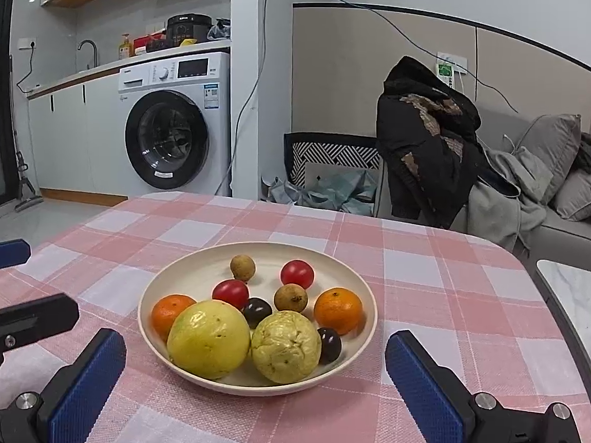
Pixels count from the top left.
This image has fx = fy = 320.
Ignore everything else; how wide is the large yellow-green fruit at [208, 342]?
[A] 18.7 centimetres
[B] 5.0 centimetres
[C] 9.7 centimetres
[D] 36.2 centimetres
[B]
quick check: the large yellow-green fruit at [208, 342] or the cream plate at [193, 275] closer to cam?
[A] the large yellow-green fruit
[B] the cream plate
[A]
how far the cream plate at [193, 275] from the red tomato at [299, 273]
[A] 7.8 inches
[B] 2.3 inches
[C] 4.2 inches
[C]
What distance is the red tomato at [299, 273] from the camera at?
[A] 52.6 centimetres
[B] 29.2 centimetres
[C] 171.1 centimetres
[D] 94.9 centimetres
[B]
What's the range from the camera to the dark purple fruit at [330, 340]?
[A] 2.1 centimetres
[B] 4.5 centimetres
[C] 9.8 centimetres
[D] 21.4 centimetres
[D]
